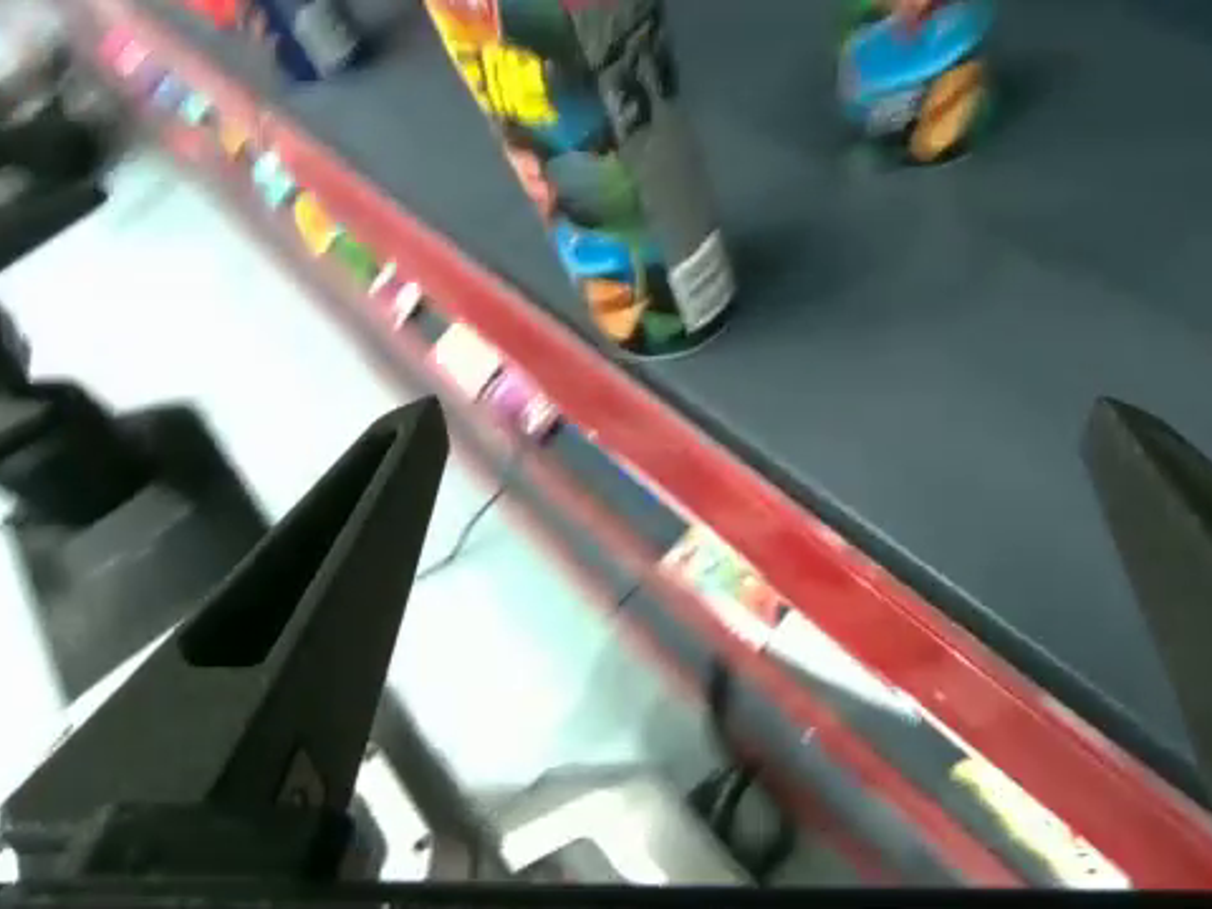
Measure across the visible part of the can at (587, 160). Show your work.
Physical size ≈ 5.4 cm
Opposite edges: (526, 191), (680, 115)
Size in pixels = √((680 − 526)² + (191 − 115)²) = 172 px
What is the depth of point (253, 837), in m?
0.067
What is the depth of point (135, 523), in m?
0.576
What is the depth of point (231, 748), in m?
0.070
